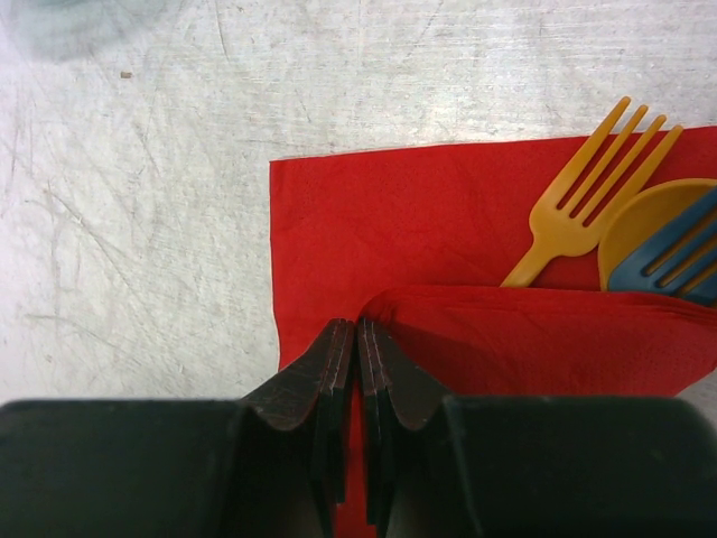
which nearer the spot at [62, 96] or the spot at [567, 237]:
the spot at [567, 237]
farther from viewpoint the spot at [393, 374] vs the spot at [222, 266]:
the spot at [222, 266]
viewer distance to the spot at [220, 262]:
229 millimetres
